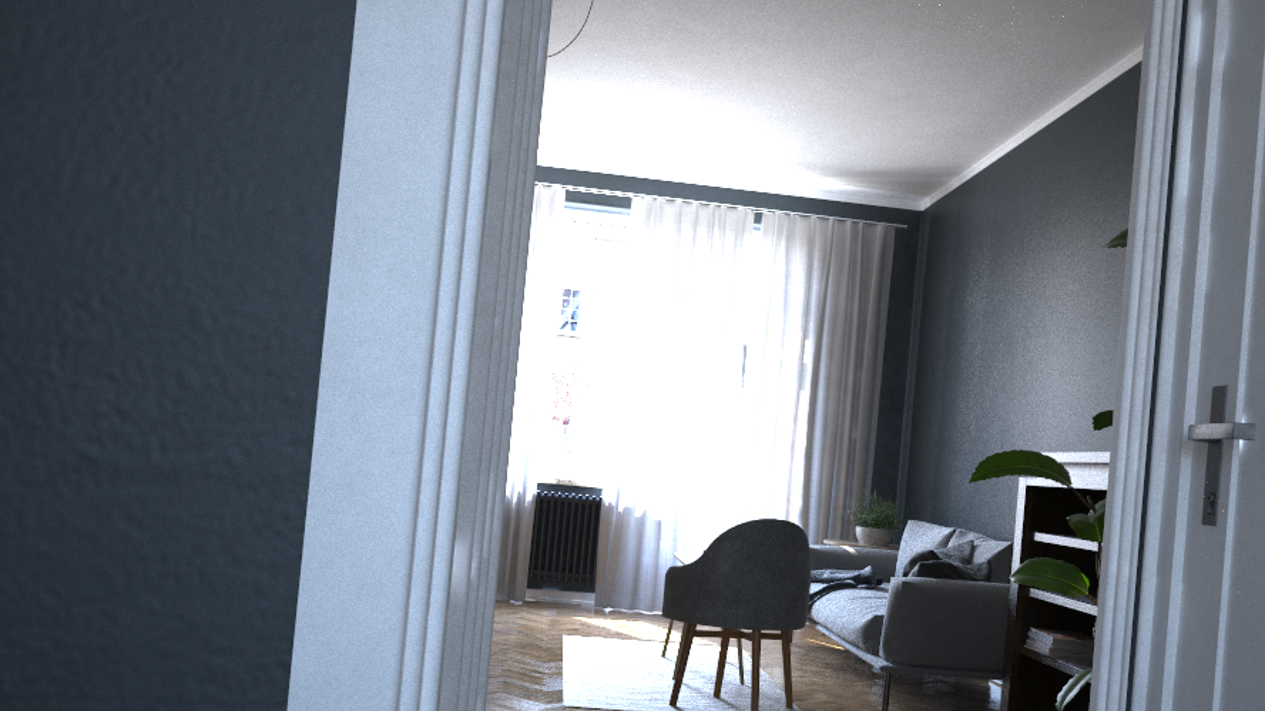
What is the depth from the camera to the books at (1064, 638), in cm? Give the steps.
Opposite edges: (1026, 637), (1092, 644)
Real size across the view ≈ 26.5 cm
Apparent size = √((1092 - 1026)² + (644 - 637)²) = 66 px
Focal length ≈ 1260 px
Distance = focal length × real size / apparent size = 1260 × 26.5 / 66 = 505.9 cm
